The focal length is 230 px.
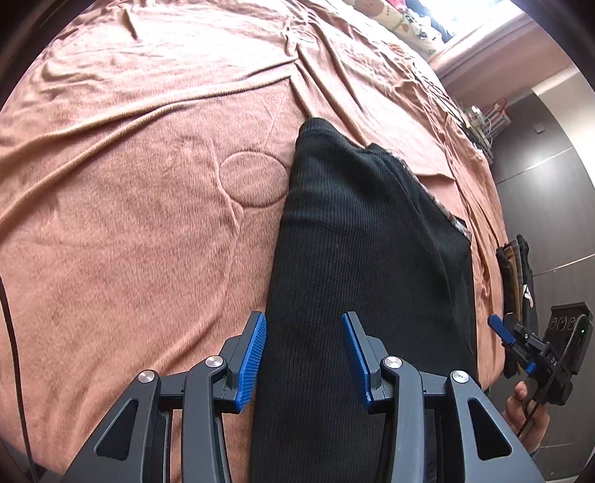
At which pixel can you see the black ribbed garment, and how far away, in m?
[360, 258], 0.148 m

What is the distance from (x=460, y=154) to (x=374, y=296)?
590 mm

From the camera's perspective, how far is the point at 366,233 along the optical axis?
6.14 inches

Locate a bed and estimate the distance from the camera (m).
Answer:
[128,228], 0.113 m

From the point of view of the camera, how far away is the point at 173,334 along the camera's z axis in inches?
4.26

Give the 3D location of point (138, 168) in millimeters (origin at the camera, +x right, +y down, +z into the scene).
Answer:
(-107, -51, 125)

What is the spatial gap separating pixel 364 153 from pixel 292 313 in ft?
0.490

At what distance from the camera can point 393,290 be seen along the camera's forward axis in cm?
15.4

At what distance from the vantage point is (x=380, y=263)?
155mm

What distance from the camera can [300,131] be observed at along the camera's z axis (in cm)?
19.2

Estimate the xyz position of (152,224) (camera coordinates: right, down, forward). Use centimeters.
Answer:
(-8.9, -1.1, 12.2)

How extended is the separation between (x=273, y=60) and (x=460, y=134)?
22.08 inches

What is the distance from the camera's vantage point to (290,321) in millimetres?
122

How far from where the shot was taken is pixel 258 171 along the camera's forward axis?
0.171 m

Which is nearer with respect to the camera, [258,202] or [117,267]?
[117,267]

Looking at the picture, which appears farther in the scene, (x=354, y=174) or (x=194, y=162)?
(x=354, y=174)

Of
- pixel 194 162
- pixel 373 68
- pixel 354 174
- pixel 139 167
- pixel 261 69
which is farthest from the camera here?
pixel 373 68

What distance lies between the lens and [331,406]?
0.104 metres

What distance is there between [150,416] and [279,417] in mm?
77

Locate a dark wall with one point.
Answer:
(546, 205)
